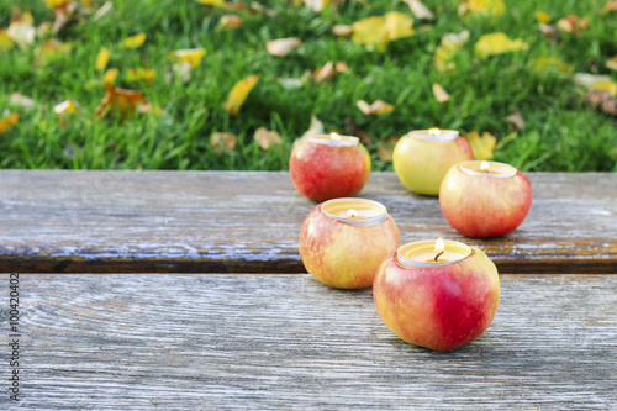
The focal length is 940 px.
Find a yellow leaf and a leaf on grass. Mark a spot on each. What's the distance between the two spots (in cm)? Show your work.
Yellow leaf: pixel (497, 45), depth ≈ 158.4 cm
Leaf on grass: pixel (122, 103), depth ≈ 144.0 cm
Offset in the image plane ≈ 61.3 cm
Depth offset = 158.4 - 144.0 = 14.4 cm
Distance = sqrt(offset in the image plane^2 + depth offset^2) = sqrt(61.3^2 + 14.4^2) = 63.0 cm
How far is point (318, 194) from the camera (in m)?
1.029
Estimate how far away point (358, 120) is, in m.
1.493
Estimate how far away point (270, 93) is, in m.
1.499
